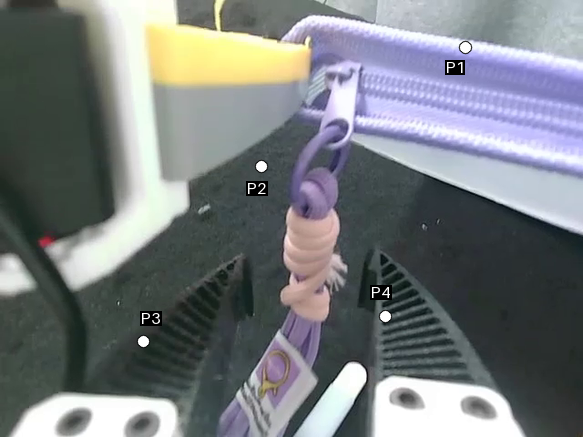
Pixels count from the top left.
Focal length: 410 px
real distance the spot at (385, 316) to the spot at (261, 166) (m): 0.220
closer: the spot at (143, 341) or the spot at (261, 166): spot at (143, 341)
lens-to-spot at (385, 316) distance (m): 0.100
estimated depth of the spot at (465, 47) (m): 0.107
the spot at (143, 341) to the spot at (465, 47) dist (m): 0.108
